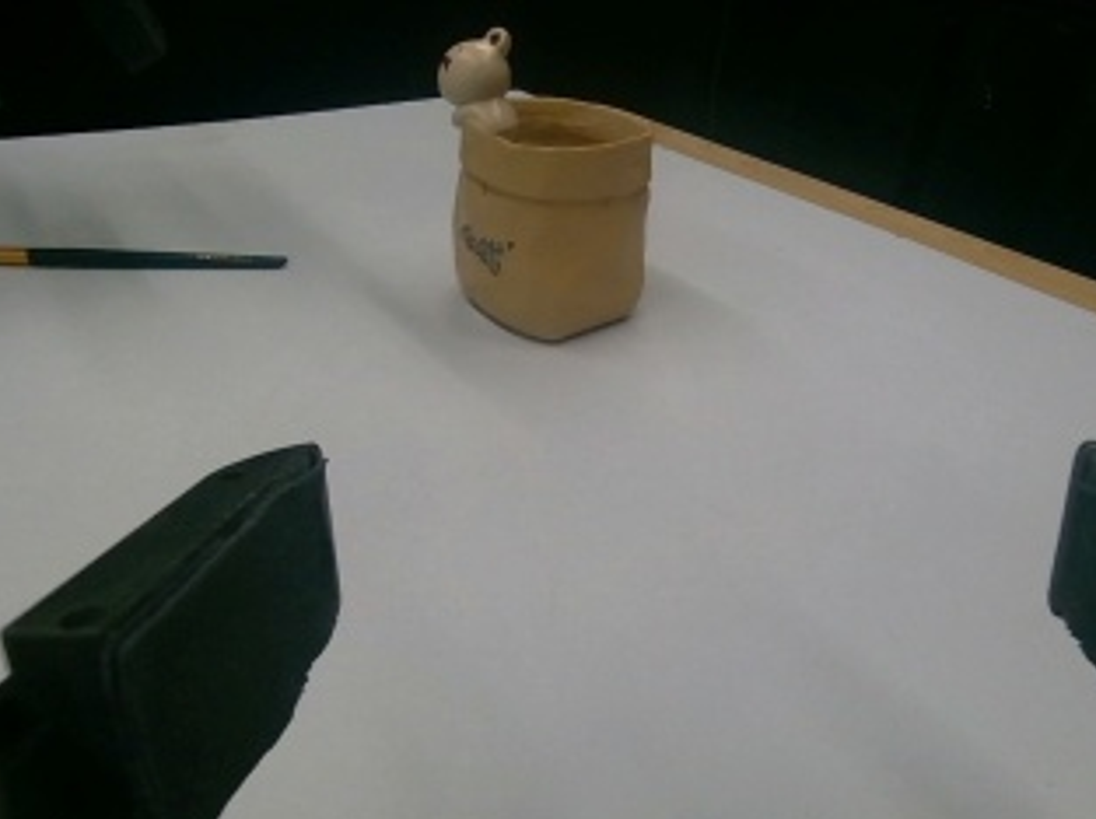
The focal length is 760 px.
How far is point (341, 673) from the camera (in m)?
0.18
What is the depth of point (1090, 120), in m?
1.38
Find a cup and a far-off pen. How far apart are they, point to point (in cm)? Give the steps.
Cup: at (555, 222), depth ≈ 27.9 cm
Far-off pen: at (117, 260), depth ≈ 34.1 cm
Gap across the image ≈ 20.3 cm
Depth gap = 34.1 − 27.9 = 6.2 cm
Total distance = √(gap across the image² + depth gap²) = √(20.3² + 6.2²) = 21.2 cm
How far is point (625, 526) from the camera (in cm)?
22.3
